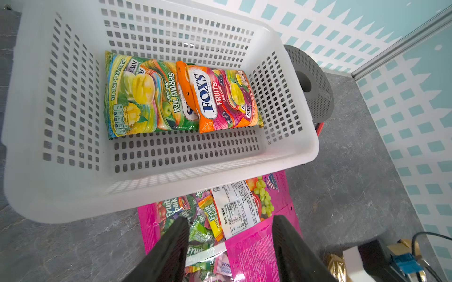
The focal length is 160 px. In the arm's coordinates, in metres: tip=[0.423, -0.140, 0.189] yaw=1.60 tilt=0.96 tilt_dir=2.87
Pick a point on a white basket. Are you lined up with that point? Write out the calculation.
White basket: pixel (76, 174)
Spot straight below the gripper: (188, 219)
Error right in the picture ≈ -0.124 m
Error up in the picture ≈ 0.042 m
Picture right, in the arm's axes = (cos(yaw), sin(yaw)) = (cos(1.60), sin(1.60)) = (-0.029, 1.000)
Picture up, in the arm's axes = (-sin(yaw), cos(yaw)) = (-1.000, -0.029)
Move = error right * picture right + error up * picture up = -0.124 * (-0.029, 1.000) + 0.042 * (-1.000, -0.029) = (-0.038, -0.125) m
Target = tip + move = (0.423, -0.140) + (-0.038, -0.125) = (0.385, -0.265) m
Length of the move = sqrt((-0.038)^2 + (-0.125)^2) = 0.131 m
Lined up (within 0.02 m)? 0.131 >= 0.02, so no
